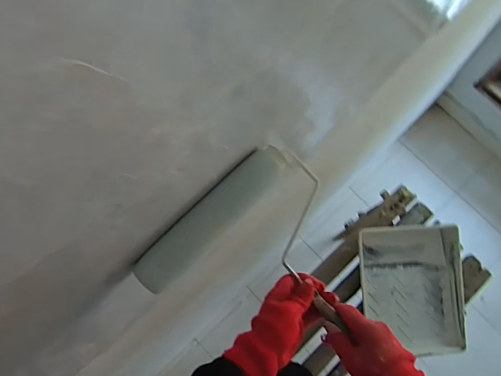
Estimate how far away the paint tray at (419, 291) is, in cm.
107.9
